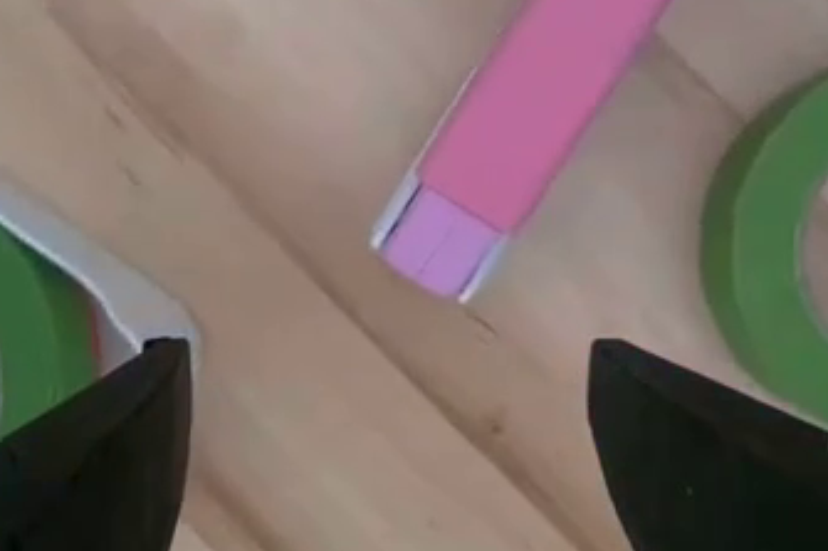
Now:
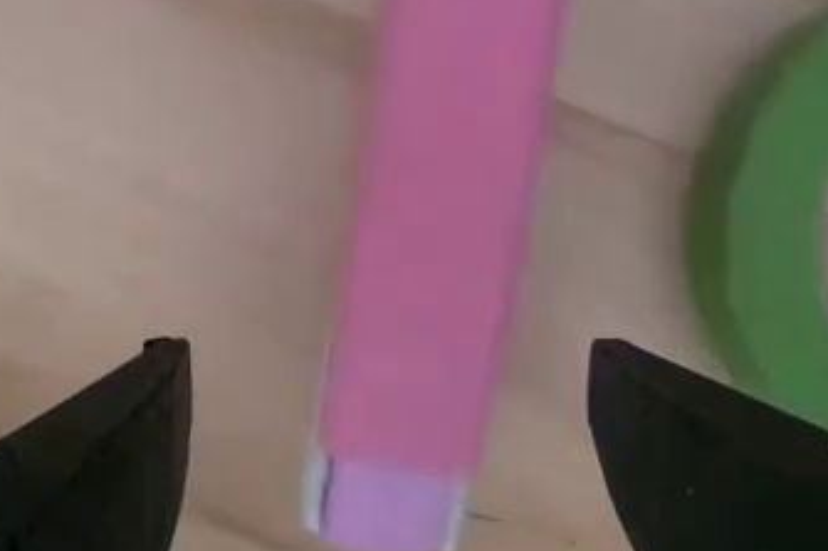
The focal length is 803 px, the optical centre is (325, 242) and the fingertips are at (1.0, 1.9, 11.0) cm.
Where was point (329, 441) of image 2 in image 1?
[426, 175]
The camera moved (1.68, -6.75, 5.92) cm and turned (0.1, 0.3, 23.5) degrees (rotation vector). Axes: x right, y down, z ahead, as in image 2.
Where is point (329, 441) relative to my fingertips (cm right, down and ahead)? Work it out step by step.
In image 1: (426, 175)
Lens distortion: small
Without the rotation = (426, 175) rotated by (-0.1, -0.3, -23.5) degrees = (387, 143)
Shift in y = 143 - 441 = -298 px
Pixels from centre = 143 - 242 = -99 px
Depth = (focal length · move down - pixels from centre · move ahead) / shift = (803 · (-6.75) - (-99) · 5.92) / (-298) = (-5420.25 - (-586.08)) / (-298) = -4834.17 / (-298) = 16.2 cm
Right of the camera = (x - centre x) · depth / focal length = (329 - 325) · 16.2 / 803 = 0.1 cm
Down from the camera = (y - centre y) · depth / focal length = (441 - 242) · 16.2 / 803 = 4.0 cm
Offset = (right, down, depth) - fingertips = (0.1, 4.0, 16.2) - (1.0, 1.9, 11.0) = (-0.9, 2.1, 5.2) cm
Between the fingers? no
